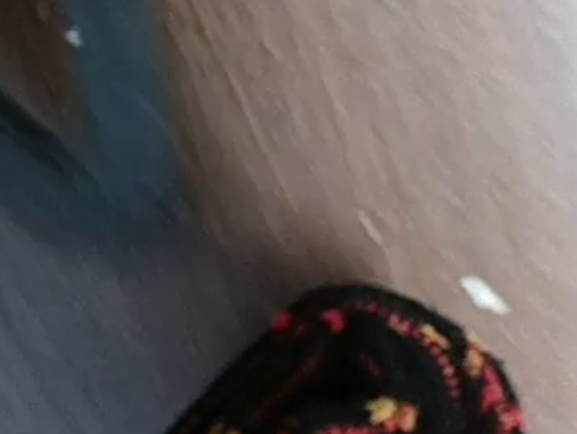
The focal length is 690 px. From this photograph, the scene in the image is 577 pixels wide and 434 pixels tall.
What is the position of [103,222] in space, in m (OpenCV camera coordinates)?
(-0.029, 0.001, 0.107)

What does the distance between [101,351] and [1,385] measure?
1.01 inches

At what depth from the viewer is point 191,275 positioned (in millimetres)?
107

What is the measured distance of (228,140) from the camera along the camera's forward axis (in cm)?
10.0

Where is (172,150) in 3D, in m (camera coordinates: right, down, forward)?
(-0.017, -0.010, 0.102)

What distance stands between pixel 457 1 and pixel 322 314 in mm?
47

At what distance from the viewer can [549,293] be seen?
97mm

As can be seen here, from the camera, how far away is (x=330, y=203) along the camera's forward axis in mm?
100

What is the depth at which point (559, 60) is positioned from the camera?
0.289 ft

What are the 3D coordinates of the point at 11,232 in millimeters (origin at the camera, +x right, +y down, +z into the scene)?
(-47, 2, 111)

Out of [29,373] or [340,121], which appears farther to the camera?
[29,373]

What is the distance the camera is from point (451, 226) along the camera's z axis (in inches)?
3.83

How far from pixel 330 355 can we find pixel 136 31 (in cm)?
5.6

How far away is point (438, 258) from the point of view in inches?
3.91

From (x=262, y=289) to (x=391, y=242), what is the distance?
0.070 ft

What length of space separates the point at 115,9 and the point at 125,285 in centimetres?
4.4

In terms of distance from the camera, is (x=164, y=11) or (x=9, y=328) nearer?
(x=164, y=11)

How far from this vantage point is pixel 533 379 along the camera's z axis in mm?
102

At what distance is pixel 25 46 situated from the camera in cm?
10.1
